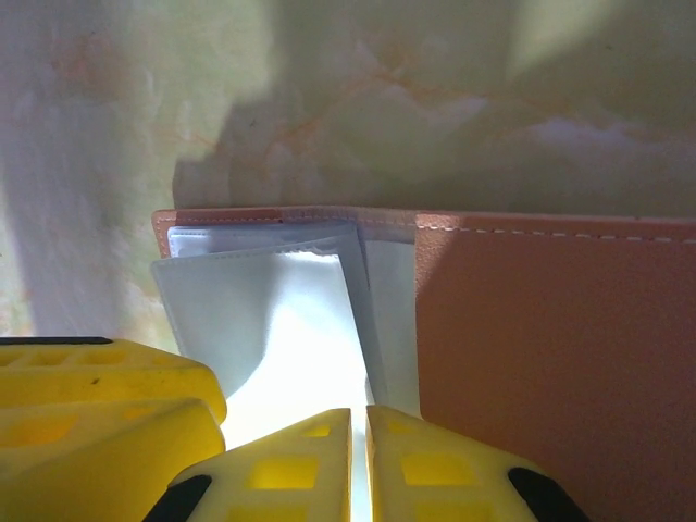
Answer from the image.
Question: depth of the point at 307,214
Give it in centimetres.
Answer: Somewhere near 10.3 centimetres.

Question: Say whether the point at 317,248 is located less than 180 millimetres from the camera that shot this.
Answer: yes

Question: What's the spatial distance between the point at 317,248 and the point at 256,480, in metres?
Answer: My estimate is 0.046 metres.

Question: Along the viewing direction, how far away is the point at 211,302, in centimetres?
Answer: It's 11.5 centimetres away.

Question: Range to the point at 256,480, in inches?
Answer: Around 2.6 inches.

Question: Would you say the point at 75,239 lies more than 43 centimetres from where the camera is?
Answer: no

